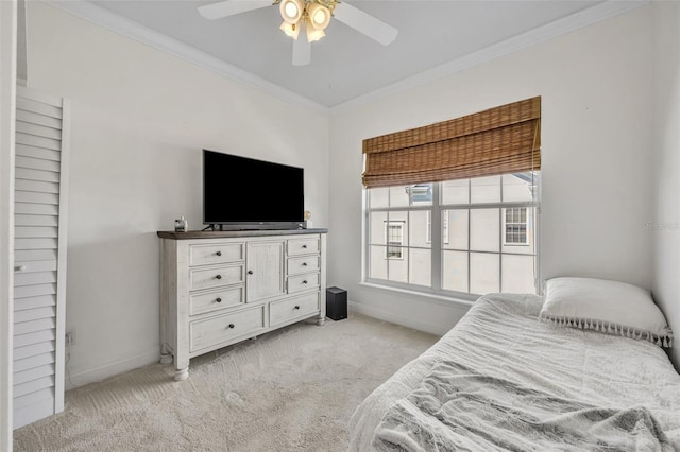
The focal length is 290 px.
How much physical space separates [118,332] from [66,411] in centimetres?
53

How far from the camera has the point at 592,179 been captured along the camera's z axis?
207cm

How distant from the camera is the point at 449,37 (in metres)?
2.33

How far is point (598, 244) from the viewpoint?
2.04 meters

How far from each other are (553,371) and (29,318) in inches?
101

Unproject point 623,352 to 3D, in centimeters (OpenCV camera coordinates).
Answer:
(131, 59, 133)

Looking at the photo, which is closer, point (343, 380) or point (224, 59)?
point (343, 380)

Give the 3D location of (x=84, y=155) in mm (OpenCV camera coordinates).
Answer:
(-1781, -492, 2006)

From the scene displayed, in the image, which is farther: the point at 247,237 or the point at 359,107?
the point at 359,107

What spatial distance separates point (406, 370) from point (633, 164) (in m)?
2.11

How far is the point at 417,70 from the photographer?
112 inches

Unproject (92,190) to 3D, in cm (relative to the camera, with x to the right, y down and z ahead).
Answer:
(-174, -25, 203)

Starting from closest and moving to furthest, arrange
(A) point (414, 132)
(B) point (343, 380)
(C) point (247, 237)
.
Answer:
(B) point (343, 380) < (C) point (247, 237) < (A) point (414, 132)

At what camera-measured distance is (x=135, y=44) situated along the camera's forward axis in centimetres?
222

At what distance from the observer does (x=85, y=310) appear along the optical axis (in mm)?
1995

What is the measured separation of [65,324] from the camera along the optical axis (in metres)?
1.80

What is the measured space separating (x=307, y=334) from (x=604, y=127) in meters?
2.92

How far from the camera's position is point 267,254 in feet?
8.57

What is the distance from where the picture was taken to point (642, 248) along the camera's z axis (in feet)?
6.22

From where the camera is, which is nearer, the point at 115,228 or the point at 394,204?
the point at 115,228

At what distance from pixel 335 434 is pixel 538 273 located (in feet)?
6.44

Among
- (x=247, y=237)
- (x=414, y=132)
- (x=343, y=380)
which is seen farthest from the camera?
(x=414, y=132)

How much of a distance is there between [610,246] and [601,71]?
4.07ft
